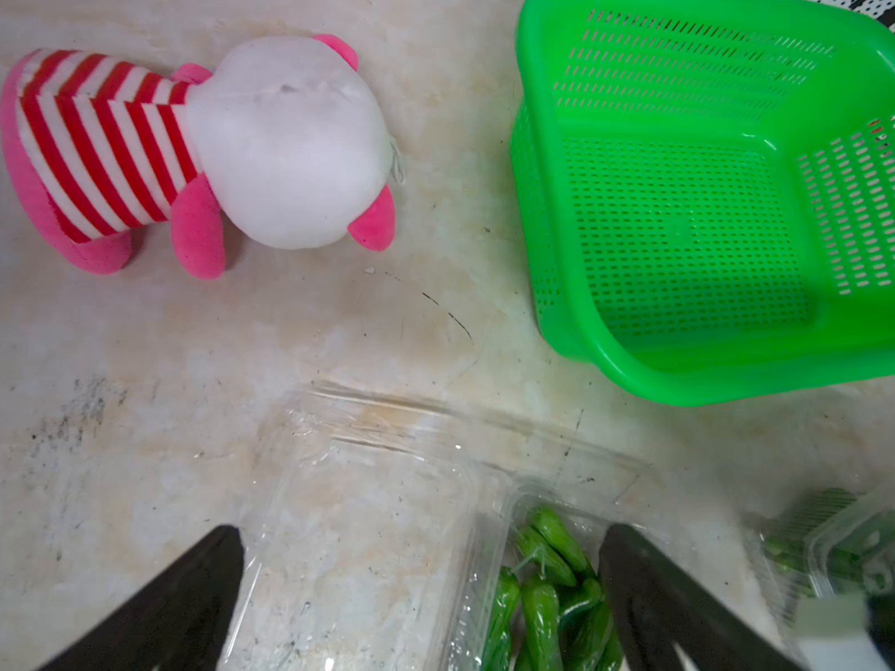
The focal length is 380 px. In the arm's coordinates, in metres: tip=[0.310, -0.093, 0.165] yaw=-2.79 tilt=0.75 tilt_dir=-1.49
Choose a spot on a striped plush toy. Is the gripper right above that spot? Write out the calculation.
Striped plush toy: at (132, 147)
Where the gripper would land: (361, 479)
Error right in the image ≈ -0.124 m
Error up in the image ≈ 0.153 m
Image right, in the arm's axes = (cos(yaw), sin(yaw)) = (cos(-2.79), sin(-2.79)) = (-0.939, -0.344)
Image up, in the arm's axes = (-sin(yaw), cos(yaw)) = (0.344, -0.939)
Move = error right × image right + error up × image up = -0.124 × (-0.939, -0.344) + 0.153 × (0.344, -0.939) = (0.169, -0.101) m
New position = tip + move = (0.310, -0.093) + (0.169, -0.101) = (0.479, -0.194) m
Length of the move = √(0.169² + (-0.101)²) = 0.197 m
Lined up (within 0.02 m)? 0.197 ≥ 0.02, so no
